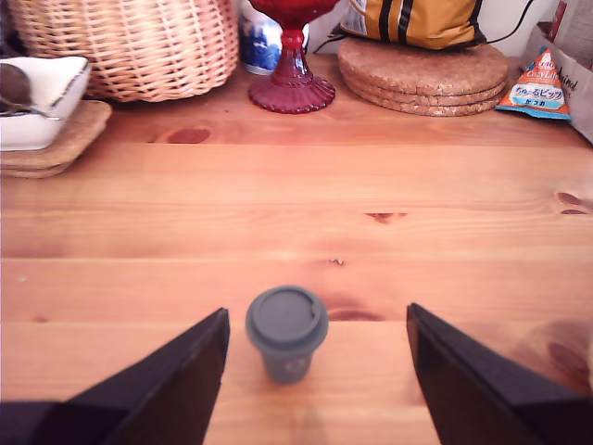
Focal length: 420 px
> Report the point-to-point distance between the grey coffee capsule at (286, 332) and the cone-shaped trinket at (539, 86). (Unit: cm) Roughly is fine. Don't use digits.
Thirty-seven centimetres
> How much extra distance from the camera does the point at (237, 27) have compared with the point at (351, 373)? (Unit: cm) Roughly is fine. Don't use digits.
Twenty-two centimetres
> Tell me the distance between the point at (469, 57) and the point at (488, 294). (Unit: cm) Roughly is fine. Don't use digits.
Thirty centimetres
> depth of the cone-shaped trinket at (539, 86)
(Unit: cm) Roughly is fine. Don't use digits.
Forty centimetres
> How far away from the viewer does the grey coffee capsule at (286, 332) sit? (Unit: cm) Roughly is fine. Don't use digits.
Seventeen centimetres
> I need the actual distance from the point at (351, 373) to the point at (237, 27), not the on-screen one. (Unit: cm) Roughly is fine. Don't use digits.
Thirty-six centimetres
